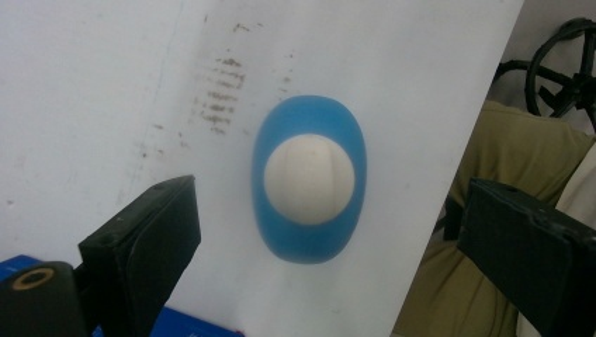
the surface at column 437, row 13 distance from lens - 281 mm
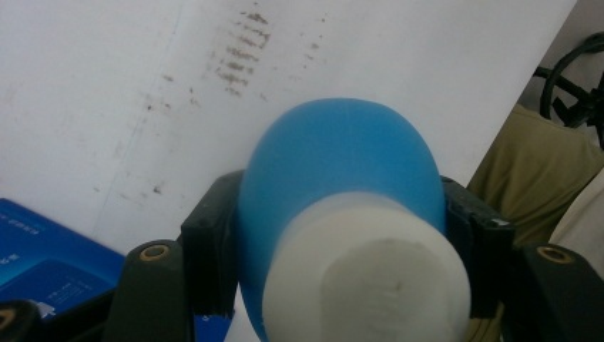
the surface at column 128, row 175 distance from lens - 288 mm
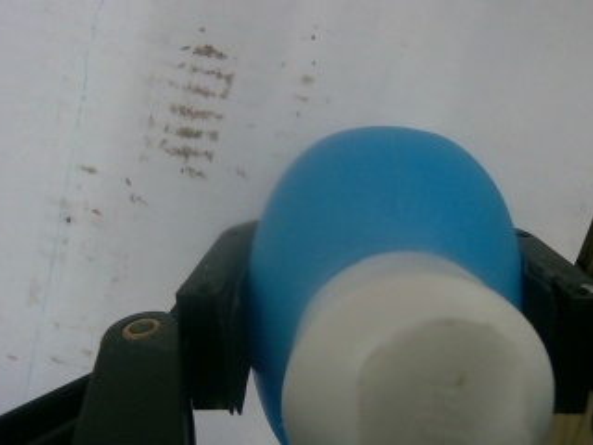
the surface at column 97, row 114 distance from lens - 233 mm
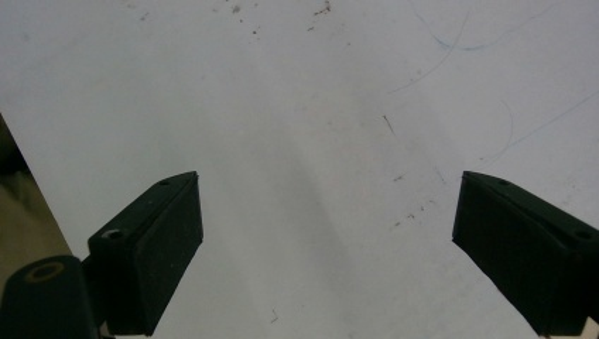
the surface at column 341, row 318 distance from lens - 205 mm
